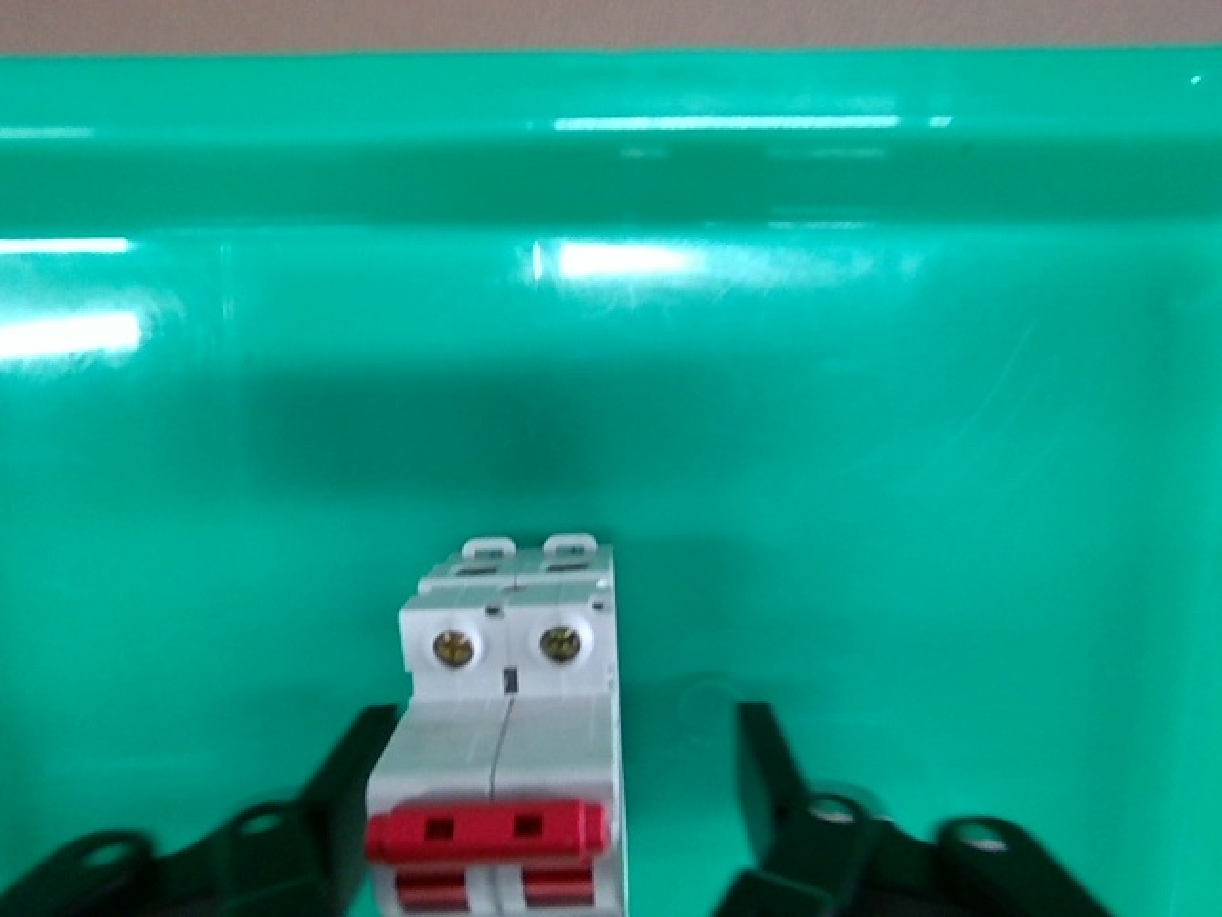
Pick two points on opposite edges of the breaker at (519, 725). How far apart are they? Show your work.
Actual size ≈ 3.6 cm
Endpoints: (398, 725), (619, 725)
Size in pixels = 619 - 398 = 221 px
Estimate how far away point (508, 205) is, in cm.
14.5
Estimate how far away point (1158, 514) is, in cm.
16.3
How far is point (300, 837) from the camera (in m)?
0.107
